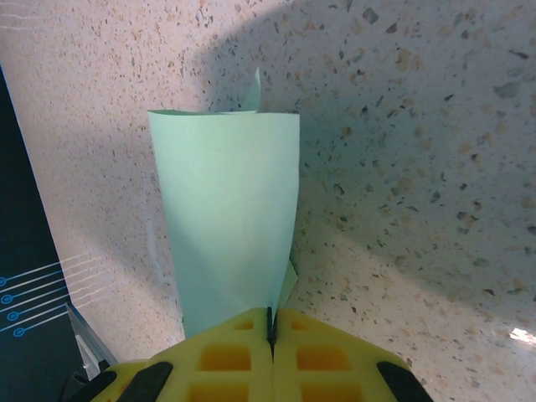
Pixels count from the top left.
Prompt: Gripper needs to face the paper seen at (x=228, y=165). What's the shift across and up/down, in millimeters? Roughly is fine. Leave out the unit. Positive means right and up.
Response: (-16, +34)

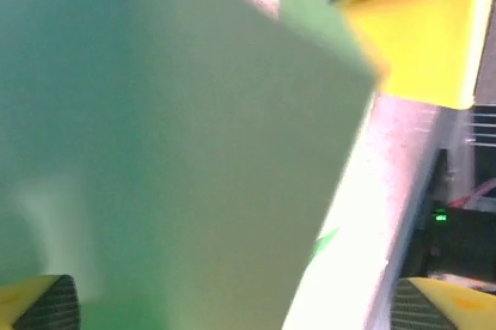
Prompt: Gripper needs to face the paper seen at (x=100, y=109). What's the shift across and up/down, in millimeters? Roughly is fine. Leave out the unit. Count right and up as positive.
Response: (-31, +28)

